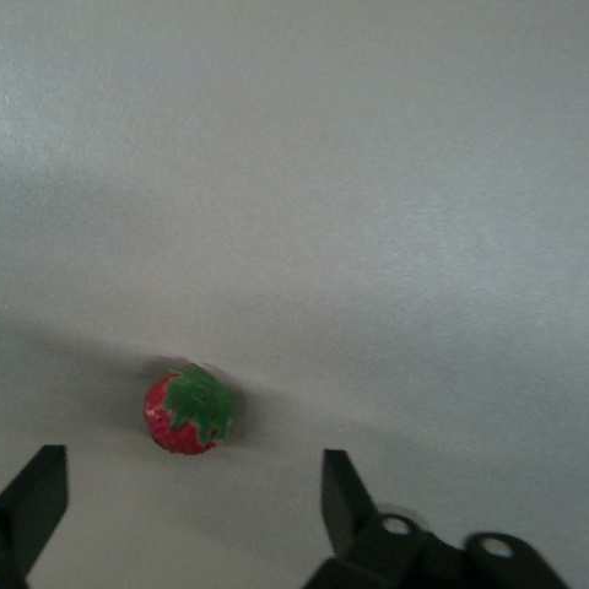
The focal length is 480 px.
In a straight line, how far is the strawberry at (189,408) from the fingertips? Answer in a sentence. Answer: The strawberry at (189,408) is located 2.6 centimeters from the end effector's fingertips.
